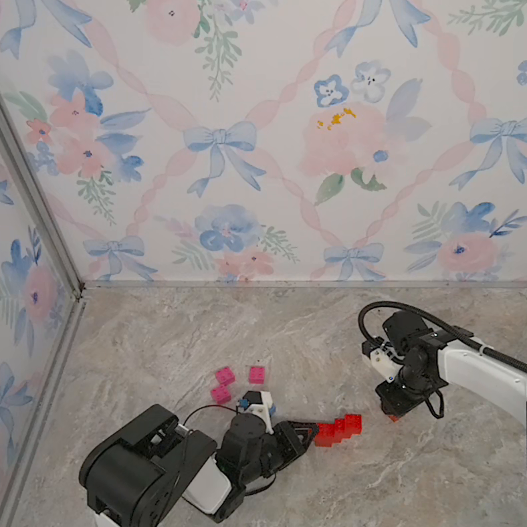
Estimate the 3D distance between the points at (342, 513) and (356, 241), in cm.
61.7
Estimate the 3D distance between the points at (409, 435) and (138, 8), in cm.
88.5
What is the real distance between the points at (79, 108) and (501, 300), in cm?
100.3
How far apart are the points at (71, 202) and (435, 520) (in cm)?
97.2
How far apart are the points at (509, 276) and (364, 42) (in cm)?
69.2
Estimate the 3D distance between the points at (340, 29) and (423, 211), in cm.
42.0
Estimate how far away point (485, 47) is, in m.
0.85
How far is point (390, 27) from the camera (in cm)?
83.0
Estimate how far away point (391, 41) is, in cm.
84.5
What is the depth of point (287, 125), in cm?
95.4
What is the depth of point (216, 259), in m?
1.21
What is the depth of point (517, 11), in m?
0.81
